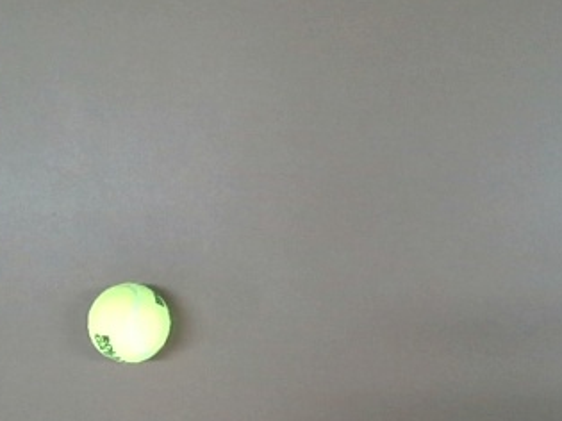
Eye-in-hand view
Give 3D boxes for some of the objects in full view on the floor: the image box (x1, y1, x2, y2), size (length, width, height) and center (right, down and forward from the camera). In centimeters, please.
1. yellow tennis ball: [87, 282, 171, 364], [6.3, 6.0, 5.9], [-12.5, 9.3, 58.0] cm

